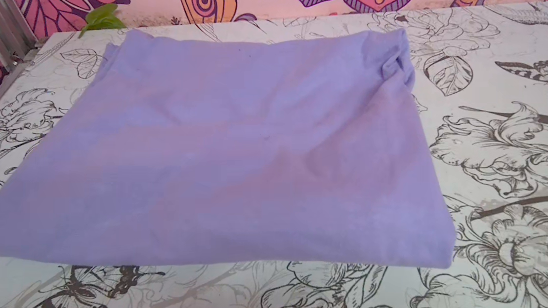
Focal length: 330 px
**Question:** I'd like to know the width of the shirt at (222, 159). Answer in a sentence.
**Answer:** My estimate is 250 mm.

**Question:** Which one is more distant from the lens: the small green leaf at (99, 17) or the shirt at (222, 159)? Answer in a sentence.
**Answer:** I'd go with the small green leaf.

